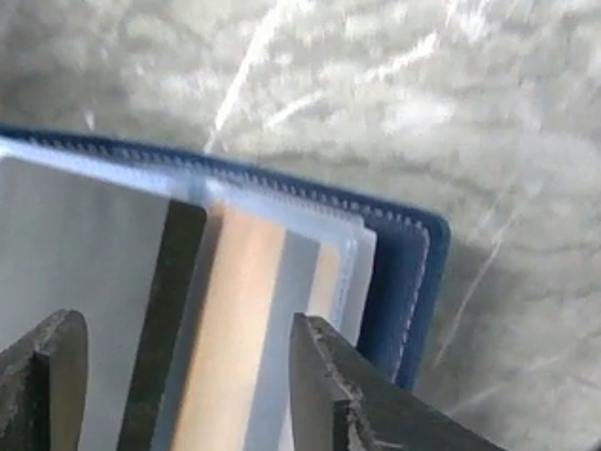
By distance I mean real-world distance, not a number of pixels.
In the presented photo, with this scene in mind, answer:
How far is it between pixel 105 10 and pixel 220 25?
37mm

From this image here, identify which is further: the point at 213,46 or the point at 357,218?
the point at 213,46

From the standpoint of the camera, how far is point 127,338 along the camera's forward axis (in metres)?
0.200

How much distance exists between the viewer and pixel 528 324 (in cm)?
19.0

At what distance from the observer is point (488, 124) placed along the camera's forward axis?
0.622 ft

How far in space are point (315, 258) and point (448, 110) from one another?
0.158ft

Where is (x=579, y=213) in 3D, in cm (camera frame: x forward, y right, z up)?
(18.4, 5.9, 0.3)

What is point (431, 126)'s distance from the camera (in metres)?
0.194

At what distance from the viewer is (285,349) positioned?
0.598ft

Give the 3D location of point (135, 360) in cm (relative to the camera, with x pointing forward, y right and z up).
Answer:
(20.2, -4.1, -3.4)

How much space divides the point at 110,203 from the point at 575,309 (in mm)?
109

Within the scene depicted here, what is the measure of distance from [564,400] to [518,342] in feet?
0.052

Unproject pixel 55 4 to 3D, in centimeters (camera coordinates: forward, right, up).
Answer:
(23.0, -7.0, 6.3)

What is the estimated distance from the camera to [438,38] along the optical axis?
0.630 ft

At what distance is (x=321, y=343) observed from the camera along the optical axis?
12.4 cm

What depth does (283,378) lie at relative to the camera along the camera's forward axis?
18.2 centimetres

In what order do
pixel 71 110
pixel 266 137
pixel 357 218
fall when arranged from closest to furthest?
pixel 357 218
pixel 266 137
pixel 71 110

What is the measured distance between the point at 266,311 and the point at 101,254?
0.044 meters

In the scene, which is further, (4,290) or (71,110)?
(71,110)

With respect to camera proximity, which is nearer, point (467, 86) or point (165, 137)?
point (467, 86)

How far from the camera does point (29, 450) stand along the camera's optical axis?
10.1 centimetres

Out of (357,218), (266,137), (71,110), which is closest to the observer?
(357,218)

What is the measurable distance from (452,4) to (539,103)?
0.097ft
